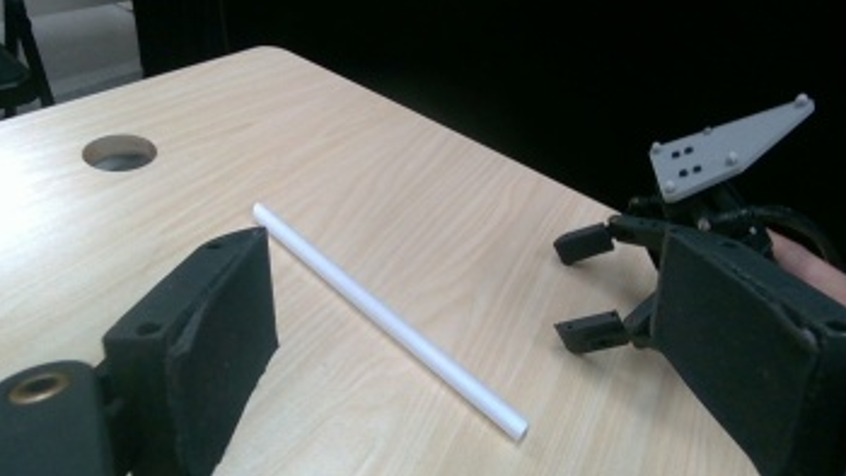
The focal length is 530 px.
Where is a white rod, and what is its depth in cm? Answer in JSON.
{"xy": [487, 399], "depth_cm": 28.2}
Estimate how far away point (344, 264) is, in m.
0.347
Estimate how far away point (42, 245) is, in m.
0.305
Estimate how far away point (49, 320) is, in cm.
27.0
